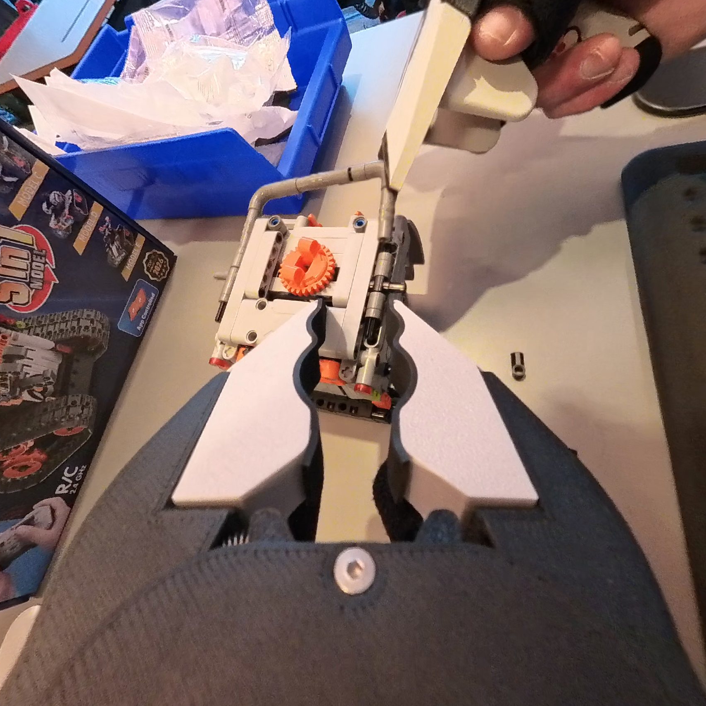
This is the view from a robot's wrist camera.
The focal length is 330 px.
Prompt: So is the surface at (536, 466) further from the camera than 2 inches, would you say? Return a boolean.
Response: True

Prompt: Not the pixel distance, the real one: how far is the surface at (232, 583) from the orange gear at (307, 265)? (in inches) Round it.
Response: 6 inches

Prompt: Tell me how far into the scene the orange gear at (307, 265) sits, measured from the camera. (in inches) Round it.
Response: 7 inches

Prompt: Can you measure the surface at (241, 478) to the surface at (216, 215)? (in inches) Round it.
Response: 14 inches

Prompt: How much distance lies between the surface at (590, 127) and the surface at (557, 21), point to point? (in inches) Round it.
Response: 6 inches

